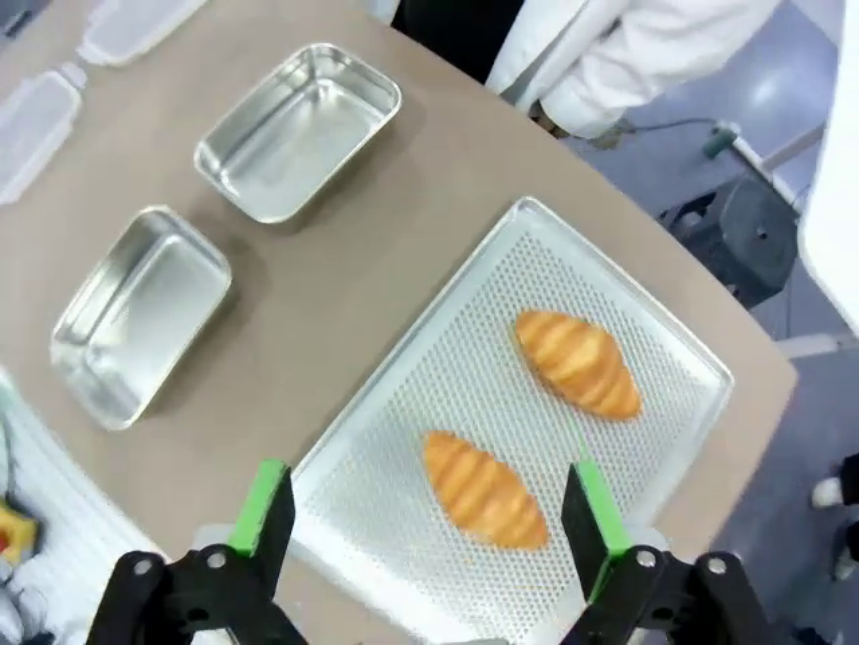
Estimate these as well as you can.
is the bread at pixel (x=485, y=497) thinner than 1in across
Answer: no
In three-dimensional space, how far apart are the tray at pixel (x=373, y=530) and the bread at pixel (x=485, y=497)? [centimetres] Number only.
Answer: 11.1
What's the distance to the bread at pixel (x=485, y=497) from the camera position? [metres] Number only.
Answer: 0.383
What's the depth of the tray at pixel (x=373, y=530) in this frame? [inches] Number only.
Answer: 16.4
